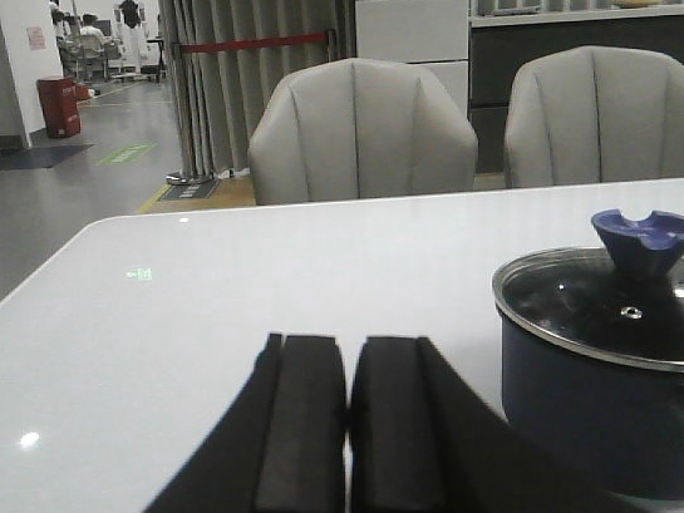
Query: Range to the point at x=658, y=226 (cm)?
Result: 37.0cm.
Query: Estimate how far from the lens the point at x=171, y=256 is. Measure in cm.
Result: I'd estimate 74.0cm.
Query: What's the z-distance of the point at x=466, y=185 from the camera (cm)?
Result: Maybe 128.0cm.
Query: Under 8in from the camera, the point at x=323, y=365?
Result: yes
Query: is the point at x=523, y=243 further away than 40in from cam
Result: no
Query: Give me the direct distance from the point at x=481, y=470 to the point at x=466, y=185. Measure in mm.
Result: My estimate is 1245mm.
